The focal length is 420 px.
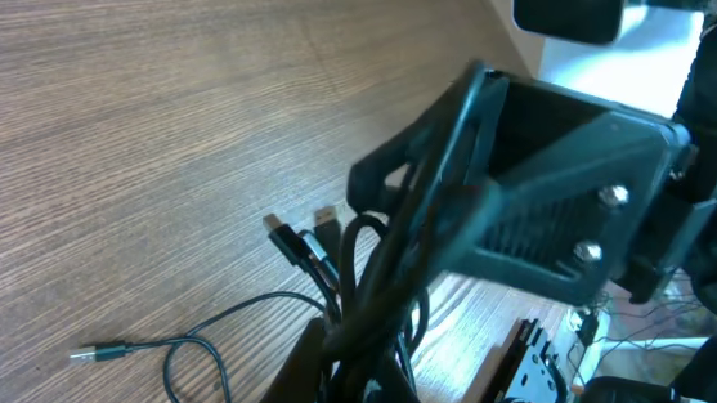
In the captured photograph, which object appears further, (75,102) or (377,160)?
(75,102)

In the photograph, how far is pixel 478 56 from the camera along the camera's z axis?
66.3 centimetres

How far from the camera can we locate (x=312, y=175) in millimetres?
388

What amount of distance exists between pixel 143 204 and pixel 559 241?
26.4 cm

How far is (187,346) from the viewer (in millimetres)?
281

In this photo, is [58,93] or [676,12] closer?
[676,12]

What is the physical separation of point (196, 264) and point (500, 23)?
69.2 cm

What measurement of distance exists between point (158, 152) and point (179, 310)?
0.117 meters

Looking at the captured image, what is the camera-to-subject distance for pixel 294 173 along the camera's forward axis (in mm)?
377

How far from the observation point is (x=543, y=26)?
0.147 metres

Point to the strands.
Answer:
[331,291]

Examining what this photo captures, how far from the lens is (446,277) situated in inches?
18.37

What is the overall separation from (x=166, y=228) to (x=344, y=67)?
0.865ft

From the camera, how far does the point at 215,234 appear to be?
315 mm

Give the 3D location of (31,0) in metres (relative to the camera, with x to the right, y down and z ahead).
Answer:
(-0.228, -0.140, 0.278)

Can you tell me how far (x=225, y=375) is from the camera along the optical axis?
0.957 feet

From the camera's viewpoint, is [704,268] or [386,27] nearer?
[704,268]

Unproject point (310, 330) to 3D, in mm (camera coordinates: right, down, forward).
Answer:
(-10, 26, 85)
